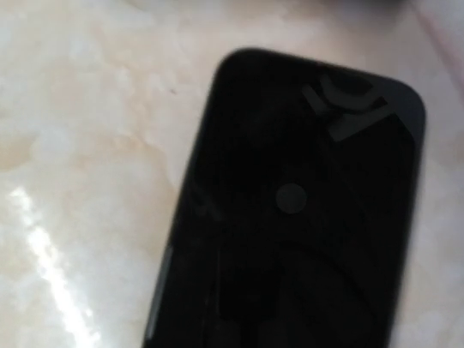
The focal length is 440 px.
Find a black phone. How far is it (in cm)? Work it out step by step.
Location: (292, 217)
Edges: (177, 205), (405, 252)
Size in pixels = sqrt((405 - 177)**2 + (252 - 205)**2) = 233 px
Actual size ~ 7.4 cm
Depth = focal length * actual size / size in pixels = 440 * 7.4 / 233 = 14.0 cm
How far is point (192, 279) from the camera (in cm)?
13.1
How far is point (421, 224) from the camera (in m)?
0.138
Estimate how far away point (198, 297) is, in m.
0.130
